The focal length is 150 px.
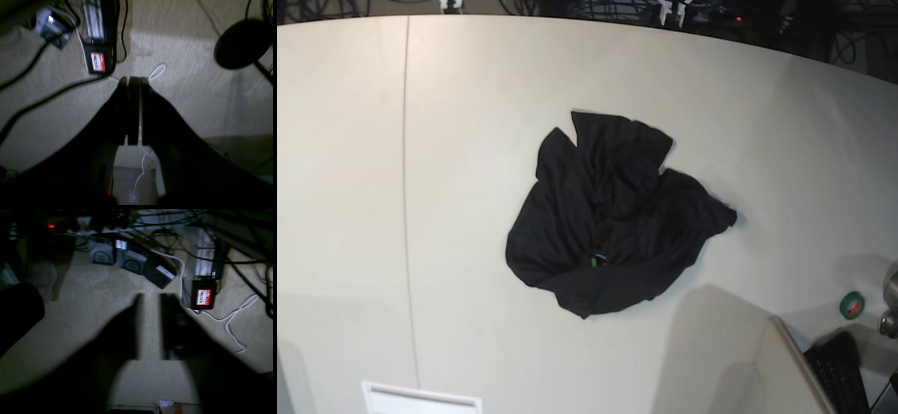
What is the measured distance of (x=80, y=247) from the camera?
25.52 inches

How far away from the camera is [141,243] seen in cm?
59.5

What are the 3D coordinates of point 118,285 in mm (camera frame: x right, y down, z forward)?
(-78, -116, 709)

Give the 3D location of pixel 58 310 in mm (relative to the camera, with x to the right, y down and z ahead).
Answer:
(-387, -4, 832)

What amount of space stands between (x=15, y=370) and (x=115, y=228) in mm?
1161

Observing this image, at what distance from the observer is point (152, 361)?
0.841m

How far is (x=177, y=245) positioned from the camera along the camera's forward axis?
57.4 centimetres

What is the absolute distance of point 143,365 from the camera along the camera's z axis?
34.14 inches

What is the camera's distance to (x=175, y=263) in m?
0.614

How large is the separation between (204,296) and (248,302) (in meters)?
0.246

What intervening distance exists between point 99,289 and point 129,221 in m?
0.324

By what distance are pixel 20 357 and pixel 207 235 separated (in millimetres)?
1232

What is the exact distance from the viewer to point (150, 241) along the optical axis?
58.3 cm

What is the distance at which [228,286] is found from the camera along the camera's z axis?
0.635 metres

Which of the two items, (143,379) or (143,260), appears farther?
(143,379)

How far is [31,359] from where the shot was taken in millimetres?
1049

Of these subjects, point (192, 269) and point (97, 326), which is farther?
point (97, 326)

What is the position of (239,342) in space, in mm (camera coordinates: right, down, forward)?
(558, 169, 771)

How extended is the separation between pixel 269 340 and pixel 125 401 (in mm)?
941

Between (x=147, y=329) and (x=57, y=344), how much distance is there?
55.0 cm
